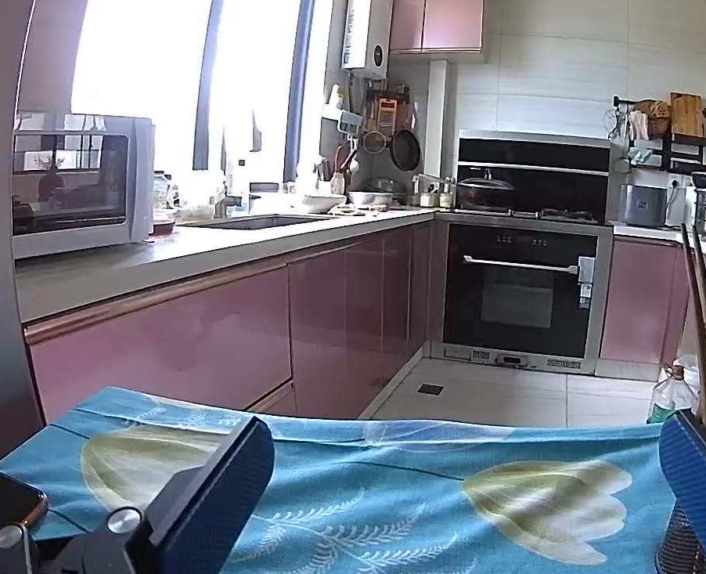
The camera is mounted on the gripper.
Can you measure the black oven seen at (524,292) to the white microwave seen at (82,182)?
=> About 210 cm.
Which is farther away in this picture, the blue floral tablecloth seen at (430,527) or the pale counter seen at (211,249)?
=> The pale counter.
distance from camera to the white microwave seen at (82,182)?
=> About 79 cm.
